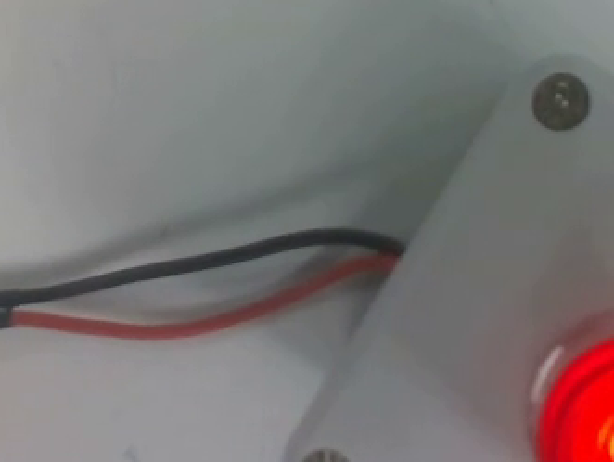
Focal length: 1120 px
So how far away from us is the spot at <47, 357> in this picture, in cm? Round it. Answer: Approximately 23cm
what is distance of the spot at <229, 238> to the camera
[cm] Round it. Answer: Approximately 23cm
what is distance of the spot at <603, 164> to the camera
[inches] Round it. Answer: Approximately 6in
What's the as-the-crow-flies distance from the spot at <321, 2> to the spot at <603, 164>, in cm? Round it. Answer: Approximately 9cm
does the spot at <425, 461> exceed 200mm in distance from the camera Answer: No
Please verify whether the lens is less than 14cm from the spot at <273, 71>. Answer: No
